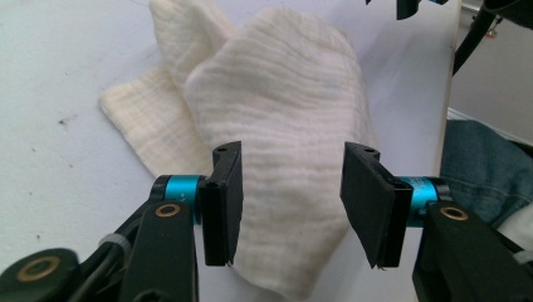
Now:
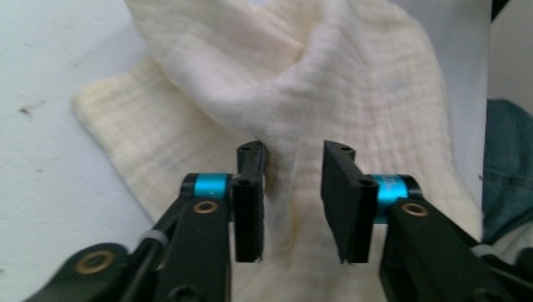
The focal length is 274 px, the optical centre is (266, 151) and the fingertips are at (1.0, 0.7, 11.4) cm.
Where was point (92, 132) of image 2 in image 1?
[112, 120]
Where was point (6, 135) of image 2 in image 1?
[48, 140]
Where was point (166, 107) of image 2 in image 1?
[166, 102]
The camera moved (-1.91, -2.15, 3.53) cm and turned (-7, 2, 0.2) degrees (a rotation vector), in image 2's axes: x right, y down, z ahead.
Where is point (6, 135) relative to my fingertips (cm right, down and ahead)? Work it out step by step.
Same point in image 1: (48, 140)
Lens distortion: small
Corrected for the turn = (48, 140) rotated by (7, -2, -0.2) degrees = (29, 106)
Parallax in y = 106 - 135 = -29 px
Pixels from centre = 106 - 151 = -45 px
Depth = (focal length * move down - pixels from centre * move ahead) / parallax = (274 * (-2.15) - (-45) * 3.53) / (-29) = (-589.1 - (-158.85)) / (-29) = -430.25 / (-29) = 14.8 cm
Right of the camera: about -14.2 cm
Down from the camera: about -0.9 cm
From the fingertips = (right, down, depth) - fingertips = (-14.2, -0.9, 14.8) - (1.0, 0.7, 11.4) = (-15.2, -1.6, 3.4) cm
Between the fingers? no
